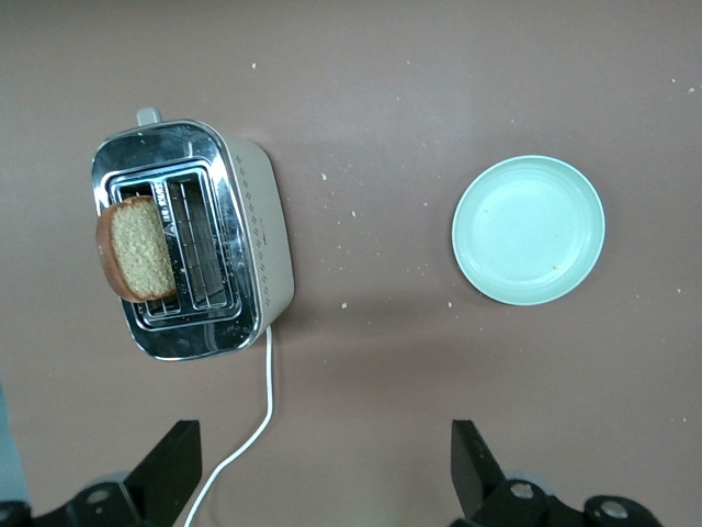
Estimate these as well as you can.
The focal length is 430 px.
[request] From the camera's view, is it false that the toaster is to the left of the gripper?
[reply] no
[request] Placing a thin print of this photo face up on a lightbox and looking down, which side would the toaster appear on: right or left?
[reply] left
